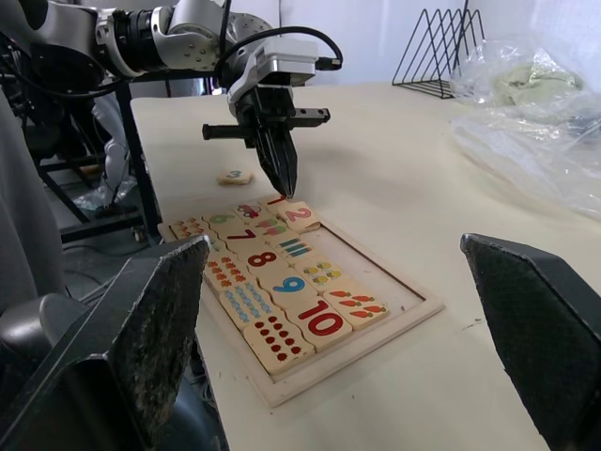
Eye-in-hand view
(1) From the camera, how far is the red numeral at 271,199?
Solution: Somewhere near 35.1 centimetres.
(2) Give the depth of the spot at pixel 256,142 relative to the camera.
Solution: The depth is 34.7 centimetres.
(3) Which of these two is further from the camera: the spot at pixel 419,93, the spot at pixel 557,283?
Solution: That's the spot at pixel 419,93.
